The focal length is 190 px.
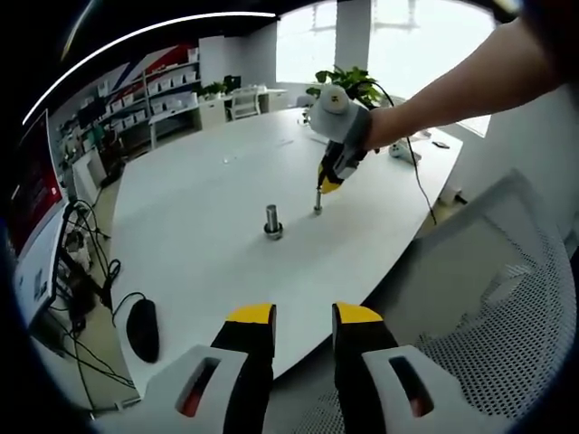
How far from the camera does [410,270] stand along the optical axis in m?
0.301

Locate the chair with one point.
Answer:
(507,298)

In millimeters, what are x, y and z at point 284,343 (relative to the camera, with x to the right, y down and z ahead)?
(-20, 170, 221)

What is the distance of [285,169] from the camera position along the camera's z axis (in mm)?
560

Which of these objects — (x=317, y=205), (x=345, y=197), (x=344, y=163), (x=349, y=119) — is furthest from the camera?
(x=345, y=197)

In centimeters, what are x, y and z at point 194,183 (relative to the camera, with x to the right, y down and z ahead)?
(-31.8, -10.8, 50.7)

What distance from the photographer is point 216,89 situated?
9.367 ft

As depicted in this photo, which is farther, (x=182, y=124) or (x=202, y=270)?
(x=182, y=124)

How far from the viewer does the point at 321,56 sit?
239.6 cm

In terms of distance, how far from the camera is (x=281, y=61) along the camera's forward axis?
3057 mm

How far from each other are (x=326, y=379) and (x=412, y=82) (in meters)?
2.631

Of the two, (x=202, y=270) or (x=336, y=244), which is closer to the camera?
(x=202, y=270)

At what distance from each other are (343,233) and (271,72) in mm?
4558

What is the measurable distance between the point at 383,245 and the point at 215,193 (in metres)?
0.423

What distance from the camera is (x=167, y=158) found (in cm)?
66.8

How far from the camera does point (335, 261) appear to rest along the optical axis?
323 millimetres

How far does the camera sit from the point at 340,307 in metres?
0.098

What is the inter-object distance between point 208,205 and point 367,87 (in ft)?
3.245
